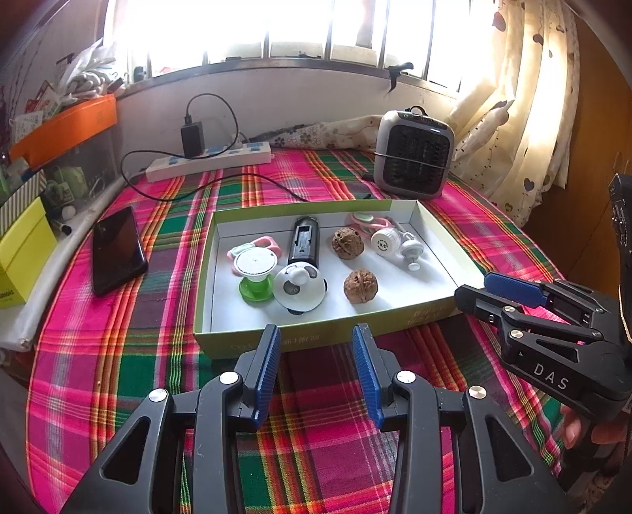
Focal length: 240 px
Question: Let me know whether the shallow cardboard tray @ (x=442, y=241) is farther from the camera than 390 millimeters.
Answer: nope

Question: I need to know which is nearer the camera, the black cylinder @ (x=304, y=245) or the glossy round panda fan @ (x=300, y=291).
Answer: the glossy round panda fan

Question: Give me the range from the camera to point (x=251, y=460).
Answer: 111 millimeters

Question: What distance is the plaid woven cloth @ (x=119, y=316) from the camera at?
Answer: 171 millimeters

Question: Say whether point (x=243, y=352) sits closer to the lens than point (x=383, y=167) does.
Answer: yep

Question: What's the distance to point (x=430, y=291) from the camera position?
Answer: 217 millimeters

Question: Which is at less depth: point (x=275, y=420) or point (x=321, y=97)?
Answer: point (x=275, y=420)

